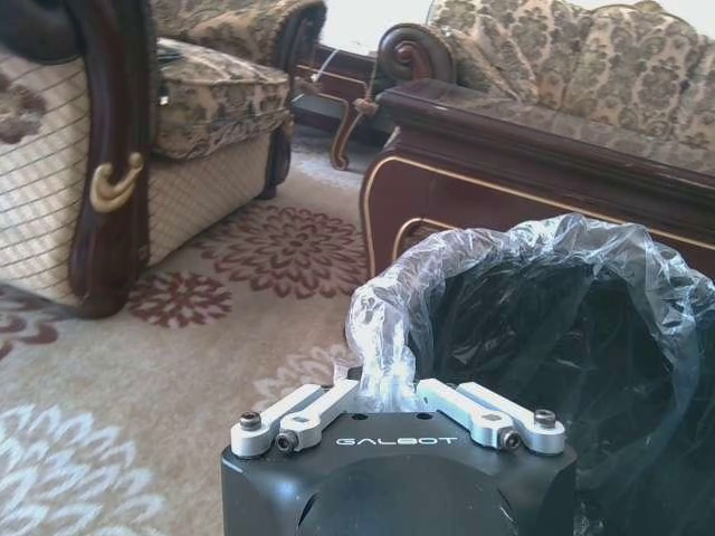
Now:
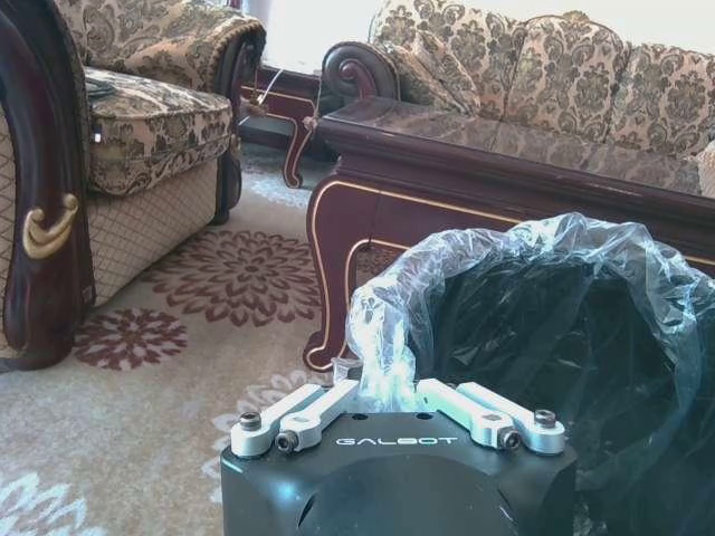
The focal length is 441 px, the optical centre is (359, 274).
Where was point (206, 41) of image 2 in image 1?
[268, 15]
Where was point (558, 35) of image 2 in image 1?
[626, 25]
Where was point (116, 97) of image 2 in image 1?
[183, 62]
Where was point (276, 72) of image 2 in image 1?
[331, 51]
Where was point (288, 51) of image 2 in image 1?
[346, 31]
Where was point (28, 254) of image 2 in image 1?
[94, 207]
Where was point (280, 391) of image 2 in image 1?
[320, 363]
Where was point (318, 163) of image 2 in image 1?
[365, 147]
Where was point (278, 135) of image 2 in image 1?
[327, 117]
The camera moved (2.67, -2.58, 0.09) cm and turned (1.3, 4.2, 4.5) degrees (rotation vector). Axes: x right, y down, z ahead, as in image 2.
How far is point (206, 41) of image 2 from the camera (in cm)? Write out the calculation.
In image 1: (268, 15)
Lens distortion: small
Corrected for the turn = (268, 15) rotated by (-1.3, -4.2, -4.5) degrees = (215, 33)
Shift in x = 215 - 206 = 9 px, too small to triangulate
Depth ≈ 115.8 cm
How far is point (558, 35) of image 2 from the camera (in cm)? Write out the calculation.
In image 1: (626, 25)
Lens distortion: small
Corrected for the turn = (626, 25) rotated by (-1.3, -4.2, -4.5) degrees = (562, 29)
Shift in y = 29 - 35 = -6 px, too small to triangulate
Depth ≈ 211.2 cm
